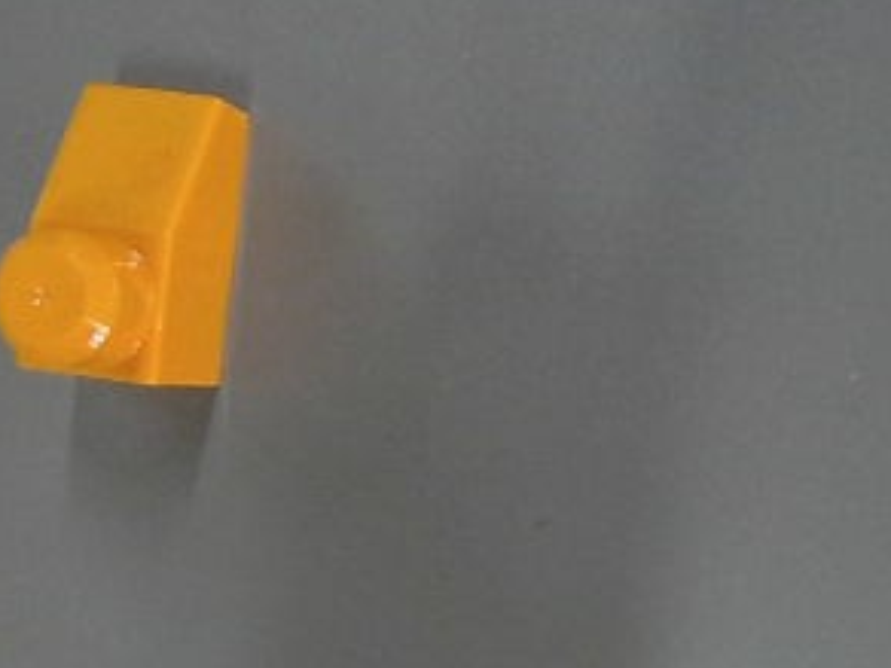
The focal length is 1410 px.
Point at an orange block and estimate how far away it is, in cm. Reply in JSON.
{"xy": [114, 288], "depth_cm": 27.8}
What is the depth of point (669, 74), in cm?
31.0
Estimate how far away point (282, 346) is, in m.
0.324
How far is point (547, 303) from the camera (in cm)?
31.6
